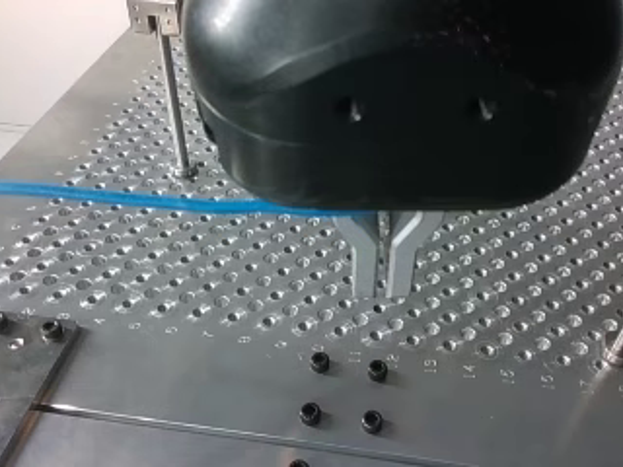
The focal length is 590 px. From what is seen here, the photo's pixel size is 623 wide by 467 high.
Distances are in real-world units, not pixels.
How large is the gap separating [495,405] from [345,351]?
0.081 m

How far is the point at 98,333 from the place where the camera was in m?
0.322

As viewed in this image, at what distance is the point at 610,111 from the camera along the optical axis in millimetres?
514

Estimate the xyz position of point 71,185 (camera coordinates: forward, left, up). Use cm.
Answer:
(41.7, 16.5, 3.3)

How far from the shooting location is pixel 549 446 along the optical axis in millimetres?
274

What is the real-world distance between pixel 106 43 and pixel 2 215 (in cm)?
127.7

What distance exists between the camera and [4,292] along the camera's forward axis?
0.344 metres

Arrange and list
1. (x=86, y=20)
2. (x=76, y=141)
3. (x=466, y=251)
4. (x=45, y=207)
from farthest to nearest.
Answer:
(x=86, y=20) > (x=76, y=141) > (x=45, y=207) > (x=466, y=251)

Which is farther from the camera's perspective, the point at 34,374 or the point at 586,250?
the point at 586,250

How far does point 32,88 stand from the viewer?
1.666m

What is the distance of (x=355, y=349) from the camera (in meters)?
0.315

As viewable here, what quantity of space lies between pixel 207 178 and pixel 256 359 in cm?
16.6

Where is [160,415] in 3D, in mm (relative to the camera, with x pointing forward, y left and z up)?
(284, 72, -87)

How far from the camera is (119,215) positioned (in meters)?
0.397

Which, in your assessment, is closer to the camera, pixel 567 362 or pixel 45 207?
pixel 567 362

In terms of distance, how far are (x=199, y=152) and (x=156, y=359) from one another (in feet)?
0.631

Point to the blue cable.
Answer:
(111, 197)

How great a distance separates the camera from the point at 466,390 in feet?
0.974
